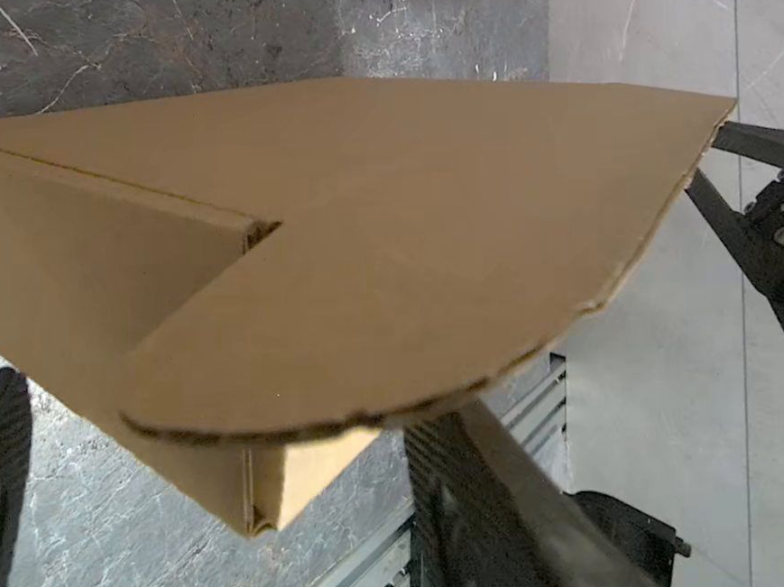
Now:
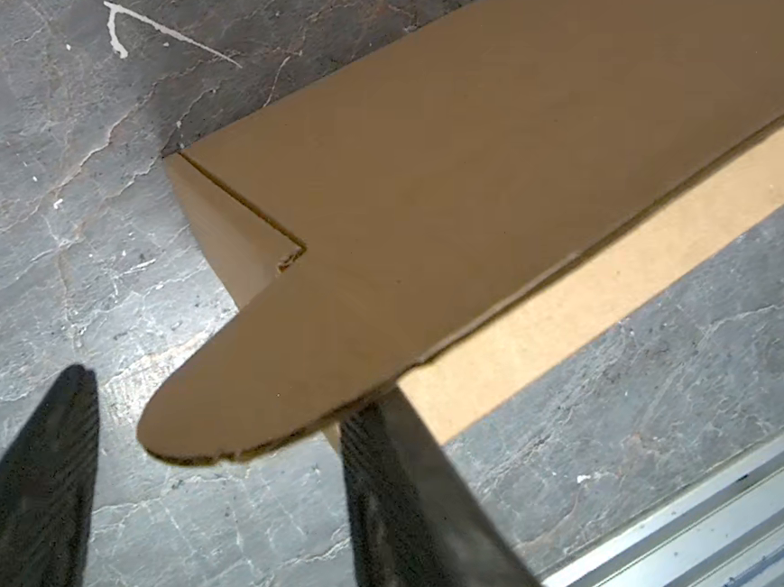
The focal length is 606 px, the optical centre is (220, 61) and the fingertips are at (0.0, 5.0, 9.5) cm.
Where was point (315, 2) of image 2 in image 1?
[127, 22]
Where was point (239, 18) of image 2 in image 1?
[52, 2]
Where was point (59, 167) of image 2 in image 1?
out of view
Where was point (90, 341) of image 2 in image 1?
out of view
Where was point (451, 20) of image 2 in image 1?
[243, 92]
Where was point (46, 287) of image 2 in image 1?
out of view
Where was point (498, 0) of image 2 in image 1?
[274, 88]
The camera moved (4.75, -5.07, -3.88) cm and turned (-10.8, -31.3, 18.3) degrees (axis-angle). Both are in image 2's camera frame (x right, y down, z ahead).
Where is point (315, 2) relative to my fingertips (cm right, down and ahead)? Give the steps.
In image 1: (127, 22)
Lens distortion: small
With the camera's turn undone = (127, 22) rotated by (10.8, 31.3, -18.3) degrees = (440, -125)
Disparity in y = -125 - 2 = -127 px
Pixels from centre = -125 - 61 = -186 px
Depth = (focal length * move down - pixels from centre * move ahead) / disparity = (606 * (-5.07) - (-186) * (-3.88)) / (-127) = (-3072.42 - 721.68) / (-127) = -3794.1 / (-127) = 29.9 cm
Right of the camera ≈ 4.7 cm
Down from the camera ≈ -2.7 cm
From the fingertips = (right, down, depth) - fingertips = (4.7, -2.7, 29.9) - (0.0, 5.0, 9.5) = (4.7, -7.7, 20.4) cm
If I closed now, would that point be between the fingertips? no
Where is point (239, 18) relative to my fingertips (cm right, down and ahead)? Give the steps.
In image 1: (52, 2)
Lens distortion: small
With the camera's turn undone = (52, 2) rotated by (10.8, 31.3, -18.3) degrees = (357, -113)
Disparity in y = -113 - 18 = -131 px
Pixels from centre = -113 - 61 = -174 px
Depth = (focal length * move down - pixels from centre * move ahead) / disparity = (606 * (-5.07) - (-174) * (-3.88)) / (-131) = (-3072.42 - 675.12) / (-131) = -3747.54 / (-131) = 28.6 cm
Right of the camera = (x - centre x) * depth / focal length = (239 - 220) * 28.6 / 606 = 0.9 cm
Down from the camera = (y - centre y) * depth / focal length = (18 - 61) * 28.6 / 606 = -2.0 cm
From the fingertips = (right, down, depth) - fingertips = (0.9, -2.0, 28.6) - (0.0, 5.0, 9.5) = (0.9, -7.0, 19.1) cm
If I closed now, would that point be between the fingertips? no
